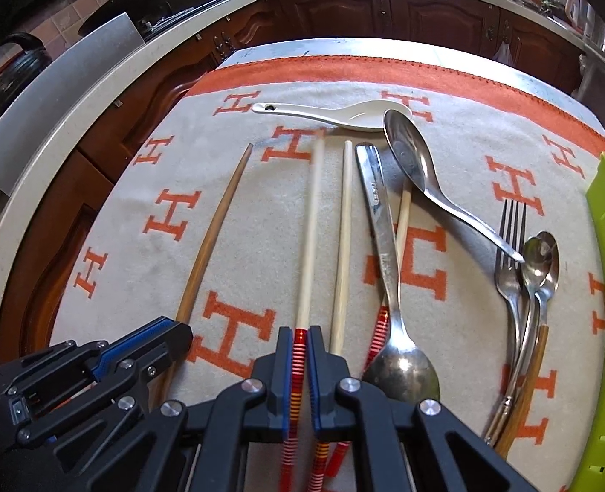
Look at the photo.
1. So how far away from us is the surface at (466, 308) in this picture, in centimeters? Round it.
It's about 11 centimeters away.
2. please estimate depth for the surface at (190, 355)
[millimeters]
Looks like 133 millimeters.
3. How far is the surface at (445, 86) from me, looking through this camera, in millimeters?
It's roughly 206 millimeters from the lens.
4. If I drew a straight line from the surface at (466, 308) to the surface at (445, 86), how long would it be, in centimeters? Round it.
Just about 23 centimeters.
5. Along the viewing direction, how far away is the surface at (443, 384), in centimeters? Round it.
Estimated at 10 centimeters.
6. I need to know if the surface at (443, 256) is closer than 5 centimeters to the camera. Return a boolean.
False
